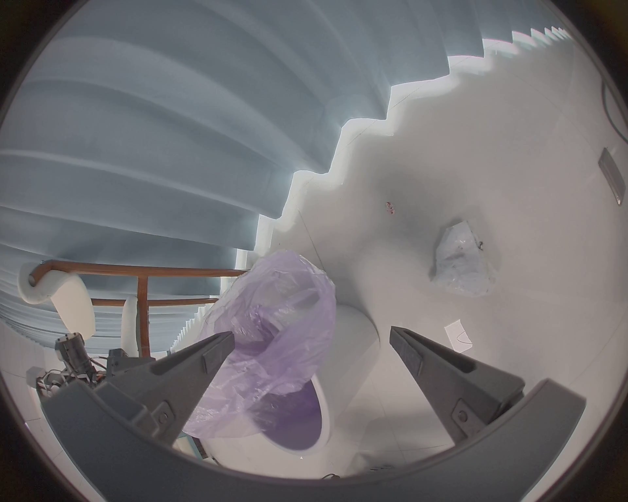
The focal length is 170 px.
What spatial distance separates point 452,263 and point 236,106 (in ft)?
1.454

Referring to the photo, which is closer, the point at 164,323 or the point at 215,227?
the point at 215,227

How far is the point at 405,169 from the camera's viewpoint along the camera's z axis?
33.4cm

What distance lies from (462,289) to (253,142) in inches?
20.46

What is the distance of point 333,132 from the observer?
396mm

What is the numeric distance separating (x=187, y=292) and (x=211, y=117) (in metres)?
0.734

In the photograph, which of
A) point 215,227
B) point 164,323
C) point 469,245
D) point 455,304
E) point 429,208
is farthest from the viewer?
point 164,323

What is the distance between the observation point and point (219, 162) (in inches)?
13.27

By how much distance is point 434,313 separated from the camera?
269mm

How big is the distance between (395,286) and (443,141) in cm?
34.5

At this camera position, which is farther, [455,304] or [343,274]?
[343,274]

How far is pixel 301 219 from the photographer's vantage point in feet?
1.712

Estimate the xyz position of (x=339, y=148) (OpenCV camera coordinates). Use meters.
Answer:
(0.078, -0.313, 0.461)

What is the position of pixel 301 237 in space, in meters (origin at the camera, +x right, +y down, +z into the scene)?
(-0.036, -0.043, 0.512)

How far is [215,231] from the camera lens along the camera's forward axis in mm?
497

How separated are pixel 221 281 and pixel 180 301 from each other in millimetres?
236

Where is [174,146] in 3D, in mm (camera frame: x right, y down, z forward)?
(-285, -215, 251)

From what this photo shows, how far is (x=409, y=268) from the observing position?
0.313 m

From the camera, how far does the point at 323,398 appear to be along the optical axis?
13.0 cm

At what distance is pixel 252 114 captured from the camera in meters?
0.237

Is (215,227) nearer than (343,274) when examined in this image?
No

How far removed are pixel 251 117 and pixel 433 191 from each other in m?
0.381

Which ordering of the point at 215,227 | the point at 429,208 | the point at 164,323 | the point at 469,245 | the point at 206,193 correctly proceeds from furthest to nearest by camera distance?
the point at 164,323, the point at 215,227, the point at 206,193, the point at 429,208, the point at 469,245
